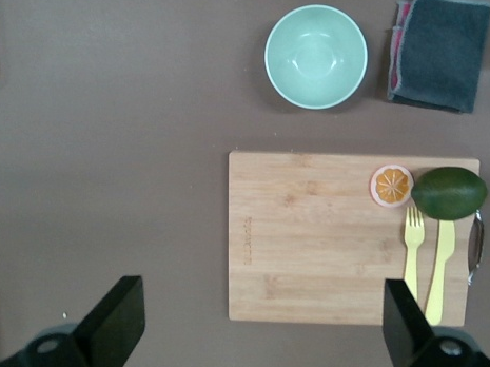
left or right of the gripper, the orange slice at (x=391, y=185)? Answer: right
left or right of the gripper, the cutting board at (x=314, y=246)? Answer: right
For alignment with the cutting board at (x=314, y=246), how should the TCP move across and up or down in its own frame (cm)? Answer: right by 4.2 cm, then down by 12.9 cm
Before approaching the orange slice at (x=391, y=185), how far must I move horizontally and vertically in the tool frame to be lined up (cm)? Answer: right by 14.2 cm, then down by 4.3 cm
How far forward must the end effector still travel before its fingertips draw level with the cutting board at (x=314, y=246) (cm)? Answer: approx. 37.7 cm
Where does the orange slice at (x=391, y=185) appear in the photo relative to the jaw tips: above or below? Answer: above
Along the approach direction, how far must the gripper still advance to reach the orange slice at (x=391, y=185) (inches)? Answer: approx. 14.5 in
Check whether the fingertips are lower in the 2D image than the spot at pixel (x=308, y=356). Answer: no
